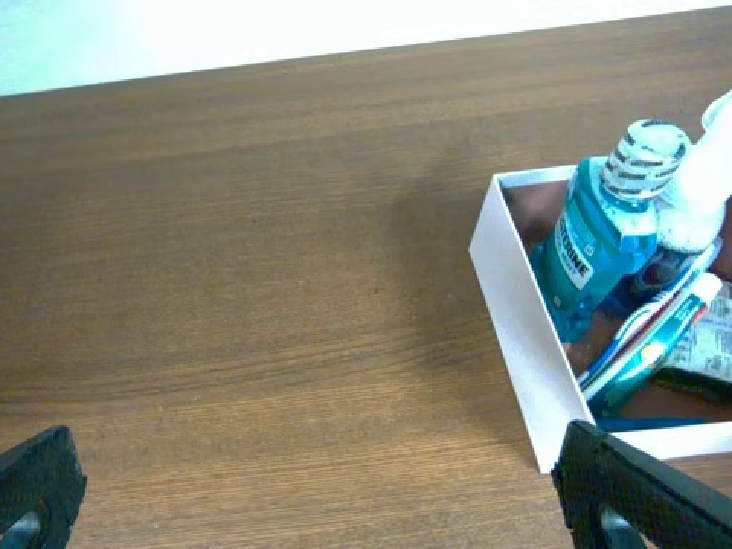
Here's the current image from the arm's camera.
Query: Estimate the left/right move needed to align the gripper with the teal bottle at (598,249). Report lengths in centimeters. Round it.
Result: right by 16
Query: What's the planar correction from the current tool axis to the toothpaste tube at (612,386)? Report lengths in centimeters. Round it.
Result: right by 20; down by 14
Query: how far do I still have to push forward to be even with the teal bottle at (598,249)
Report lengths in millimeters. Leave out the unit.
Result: 200
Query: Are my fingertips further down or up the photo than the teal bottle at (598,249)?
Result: down
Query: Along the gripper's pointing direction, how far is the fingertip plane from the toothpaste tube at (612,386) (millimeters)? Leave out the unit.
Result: 197
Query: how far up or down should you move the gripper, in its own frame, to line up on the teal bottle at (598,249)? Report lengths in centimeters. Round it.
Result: down by 4
